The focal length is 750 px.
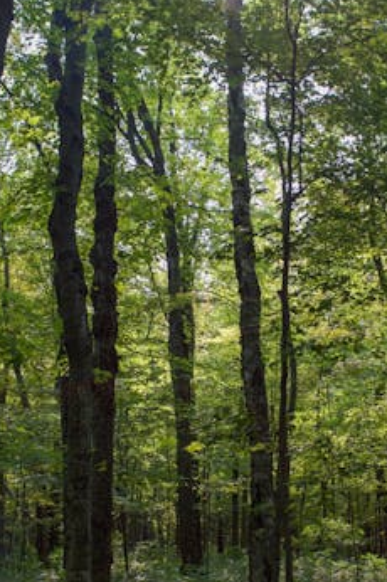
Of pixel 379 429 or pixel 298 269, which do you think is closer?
pixel 298 269

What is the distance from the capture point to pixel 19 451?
15.9 m

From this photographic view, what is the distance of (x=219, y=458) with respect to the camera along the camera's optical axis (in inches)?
801

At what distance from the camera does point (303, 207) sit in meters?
8.01

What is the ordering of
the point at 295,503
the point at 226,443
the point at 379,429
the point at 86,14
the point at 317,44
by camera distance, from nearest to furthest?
the point at 317,44, the point at 86,14, the point at 226,443, the point at 295,503, the point at 379,429

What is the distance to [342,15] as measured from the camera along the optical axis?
276 inches

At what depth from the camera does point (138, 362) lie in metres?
21.1

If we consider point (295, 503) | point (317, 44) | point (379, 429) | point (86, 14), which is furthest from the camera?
point (379, 429)

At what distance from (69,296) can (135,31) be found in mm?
4259

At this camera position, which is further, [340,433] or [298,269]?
[340,433]

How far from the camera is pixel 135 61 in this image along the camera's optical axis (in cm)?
951

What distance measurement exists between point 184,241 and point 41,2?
6.92 meters

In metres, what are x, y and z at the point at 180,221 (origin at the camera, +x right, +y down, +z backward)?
(-0.34, -1.84, -20.14)

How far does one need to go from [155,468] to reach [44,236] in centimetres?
808

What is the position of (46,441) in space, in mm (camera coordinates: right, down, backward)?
(-3358, 3445, -16956)

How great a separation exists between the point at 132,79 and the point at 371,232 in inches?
212

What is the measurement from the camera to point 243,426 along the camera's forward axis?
7.43 metres

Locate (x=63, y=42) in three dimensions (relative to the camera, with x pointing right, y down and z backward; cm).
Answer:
(-193, -366, -1129)

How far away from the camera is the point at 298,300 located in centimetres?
885

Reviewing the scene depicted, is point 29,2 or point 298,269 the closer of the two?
point 298,269

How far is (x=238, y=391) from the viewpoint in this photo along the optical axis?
19.6 meters

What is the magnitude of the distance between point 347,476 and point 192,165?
31.1 feet

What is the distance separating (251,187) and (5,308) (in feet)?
36.8
